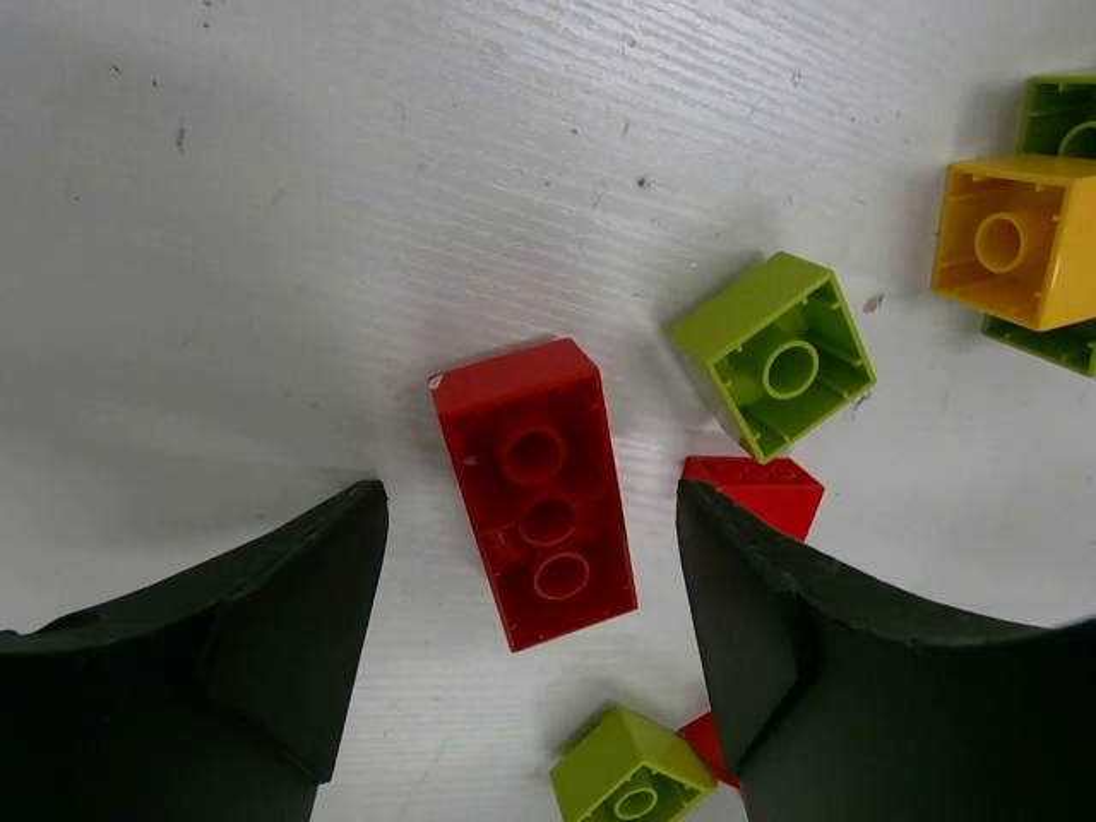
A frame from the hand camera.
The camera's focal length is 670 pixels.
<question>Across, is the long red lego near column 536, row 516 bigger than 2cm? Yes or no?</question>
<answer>Yes</answer>
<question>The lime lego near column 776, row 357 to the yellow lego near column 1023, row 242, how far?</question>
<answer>About 5.8cm</answer>
